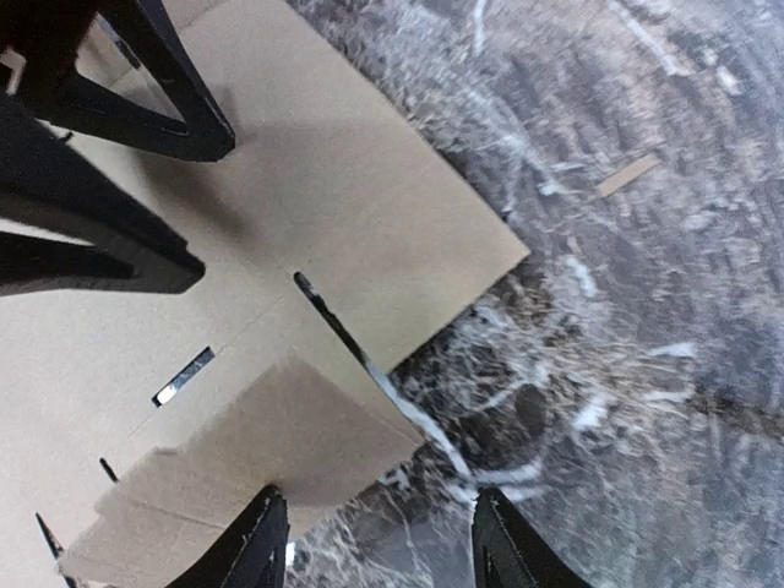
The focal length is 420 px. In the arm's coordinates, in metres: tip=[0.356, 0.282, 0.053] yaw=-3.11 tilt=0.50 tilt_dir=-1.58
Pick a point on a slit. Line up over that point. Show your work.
Slit: at (167, 392)
Going straight down, the gripper lands at: (380, 464)
Error right in the image ~ -0.071 m
Error up in the image ~ 0.021 m
Image right, in the arm's axes = (cos(yaw), sin(yaw)) = (cos(-3.11), sin(-3.11)) = (-1.000, -0.032)
Image up, in the arm's axes = (-sin(yaw), cos(yaw)) = (0.032, -1.000)
Move = error right * image right + error up * image up = -0.071 * (-1.000, -0.032) + 0.021 * (0.032, -1.000) = (0.072, -0.019) m
New position = tip + move = (0.356, 0.282) + (0.072, -0.019) = (0.428, 0.263) m
Length of the move = sqrt(0.072**2 + (-0.019)**2) = 0.074 m
Already lined up (within 0.02 m)? 0.074 >= 0.02, so no
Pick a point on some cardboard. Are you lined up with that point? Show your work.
Cardboard: at (331, 190)
Going straight down, the gripper lands at: (380, 464)
Error right in the image ~ -0.014 m
Error up in the image ~ 0.086 m
Image right, in the arm's axes = (cos(yaw), sin(yaw)) = (cos(-3.11), sin(-3.11)) = (-1.000, -0.032)
Image up, in the arm's axes = (-sin(yaw), cos(yaw)) = (0.032, -1.000)
Move = error right * image right + error up * image up = -0.014 * (-1.000, -0.032) + 0.086 * (0.032, -1.000) = (0.017, -0.086) m
New position = tip + move = (0.356, 0.282) + (0.017, -0.086) = (0.373, 0.196) m
Length of the move = sqrt(0.017**2 + (-0.086)**2) = 0.088 m
Lined up (within 0.02 m)? 0.088 >= 0.02, so no
